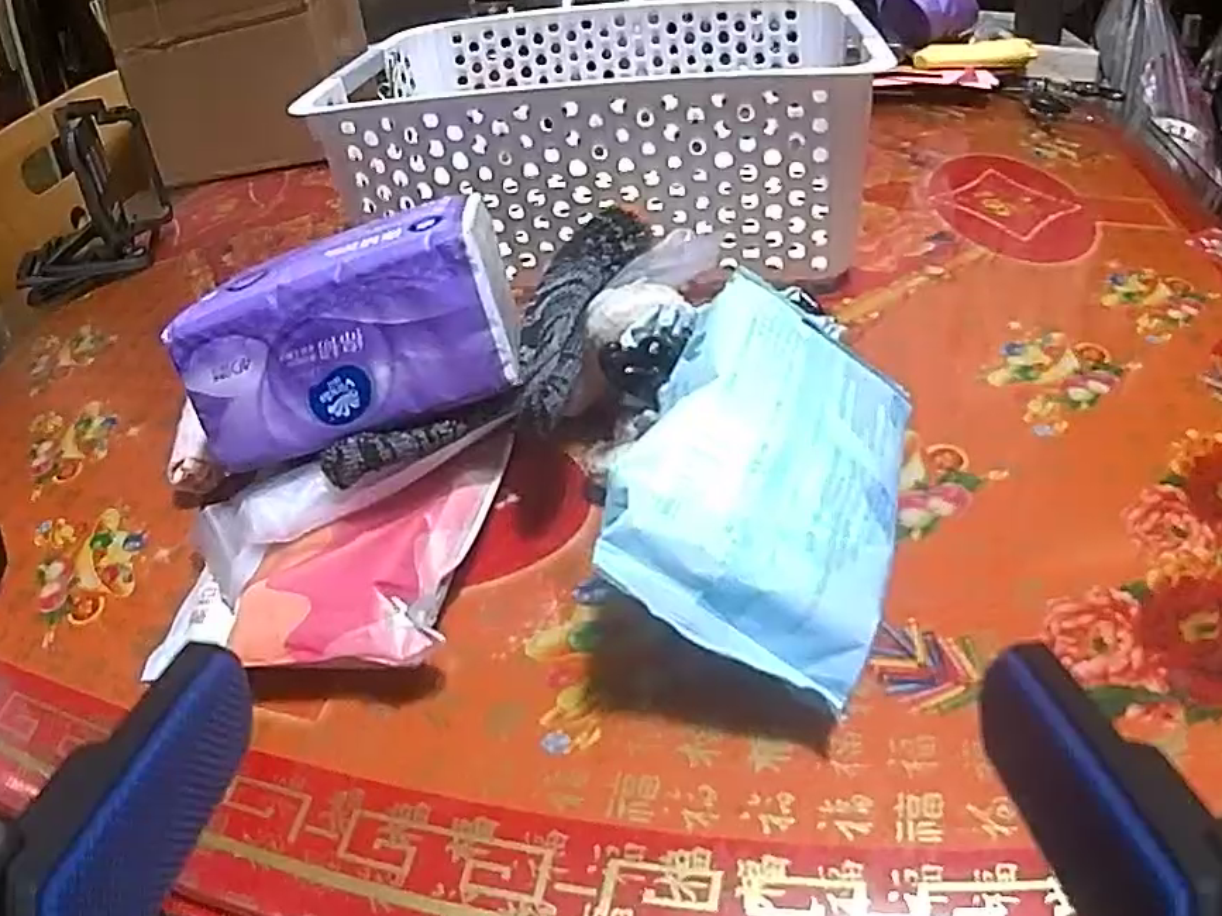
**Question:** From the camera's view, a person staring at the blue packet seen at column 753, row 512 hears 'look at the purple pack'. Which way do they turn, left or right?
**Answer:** left

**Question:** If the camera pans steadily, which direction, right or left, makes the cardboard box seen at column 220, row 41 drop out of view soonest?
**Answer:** right

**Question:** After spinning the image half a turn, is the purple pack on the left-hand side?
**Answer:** no

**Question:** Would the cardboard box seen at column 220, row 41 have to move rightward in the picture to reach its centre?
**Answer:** yes

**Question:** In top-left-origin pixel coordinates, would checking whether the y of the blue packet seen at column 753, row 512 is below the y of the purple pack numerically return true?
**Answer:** no

